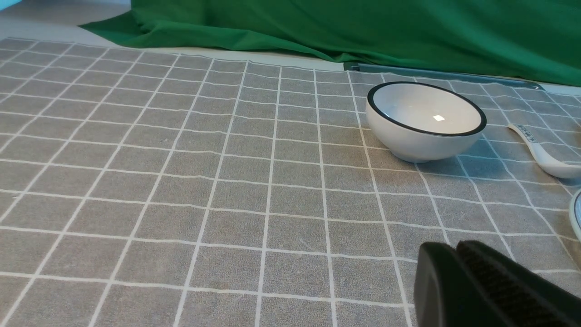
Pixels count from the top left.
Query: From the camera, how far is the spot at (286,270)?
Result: About 28.5 centimeters
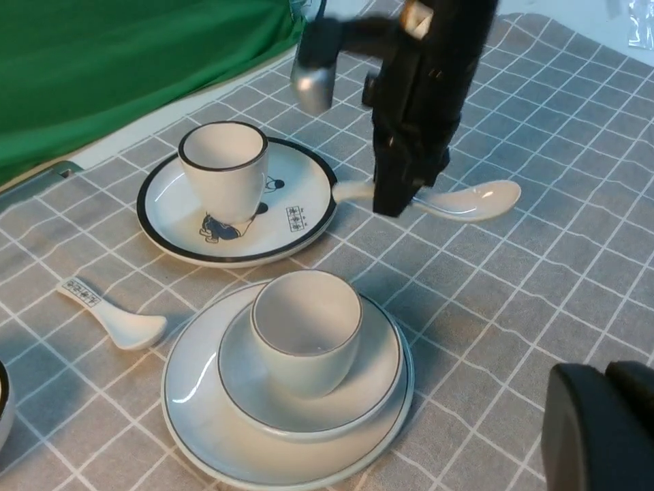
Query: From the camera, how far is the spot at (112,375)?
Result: About 47.6 centimeters
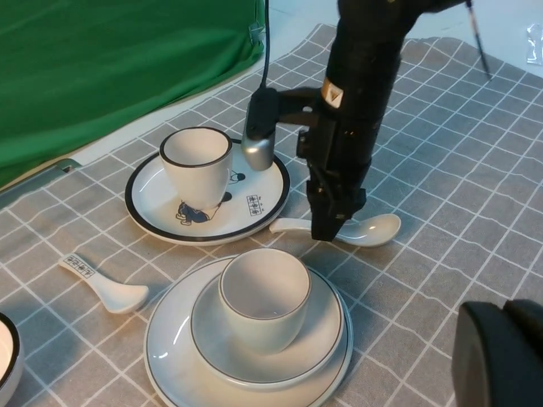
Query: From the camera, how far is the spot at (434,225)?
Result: About 57.4 centimeters
